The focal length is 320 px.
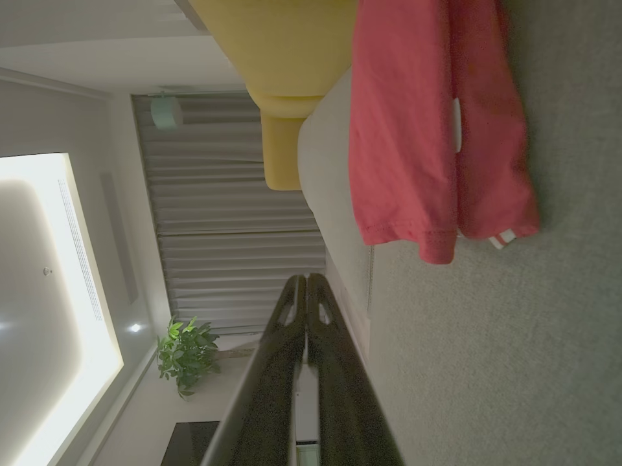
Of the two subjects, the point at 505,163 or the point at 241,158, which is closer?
the point at 505,163

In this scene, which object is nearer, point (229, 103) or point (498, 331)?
point (498, 331)

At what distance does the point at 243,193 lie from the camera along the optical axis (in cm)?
378.0

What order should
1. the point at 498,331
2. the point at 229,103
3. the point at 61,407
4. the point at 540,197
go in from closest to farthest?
the point at 540,197 < the point at 498,331 < the point at 61,407 < the point at 229,103

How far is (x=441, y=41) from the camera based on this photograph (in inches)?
6.01

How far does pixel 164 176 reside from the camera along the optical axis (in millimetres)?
3670

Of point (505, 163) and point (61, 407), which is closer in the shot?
point (505, 163)

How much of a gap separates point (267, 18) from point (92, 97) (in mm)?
3503

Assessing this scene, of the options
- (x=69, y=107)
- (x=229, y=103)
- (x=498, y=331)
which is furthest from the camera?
(x=229, y=103)

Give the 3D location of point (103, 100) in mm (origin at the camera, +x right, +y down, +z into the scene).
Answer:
(-2183, -1394, 3363)

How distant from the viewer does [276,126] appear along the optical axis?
274.3cm

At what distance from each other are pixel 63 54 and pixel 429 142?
237.6 centimetres

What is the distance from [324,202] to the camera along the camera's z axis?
1030mm

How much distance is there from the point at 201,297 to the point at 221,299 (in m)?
0.262

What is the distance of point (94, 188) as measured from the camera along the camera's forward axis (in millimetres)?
3162

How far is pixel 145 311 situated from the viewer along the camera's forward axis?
4.038m

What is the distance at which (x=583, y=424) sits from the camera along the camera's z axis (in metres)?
0.122

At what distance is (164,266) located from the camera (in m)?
3.964

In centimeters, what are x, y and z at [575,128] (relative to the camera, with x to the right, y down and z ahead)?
(10.6, -4.2, 12.9)

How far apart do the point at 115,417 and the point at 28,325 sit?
1.209 metres

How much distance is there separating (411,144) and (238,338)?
4474mm

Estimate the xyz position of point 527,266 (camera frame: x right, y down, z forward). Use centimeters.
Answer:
(10.3, 1.6, 15.1)

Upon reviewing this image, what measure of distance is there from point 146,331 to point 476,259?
4.655m
